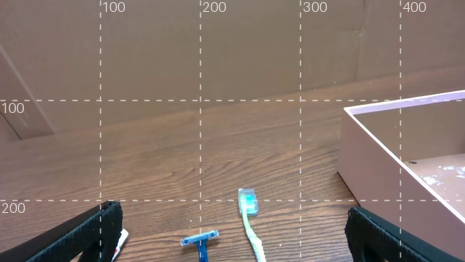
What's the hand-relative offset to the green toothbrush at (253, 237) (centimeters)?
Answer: 2.3 centimetres to the right, 15.0 centimetres down and 11.4 centimetres forward
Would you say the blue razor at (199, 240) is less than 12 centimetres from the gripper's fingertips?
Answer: no
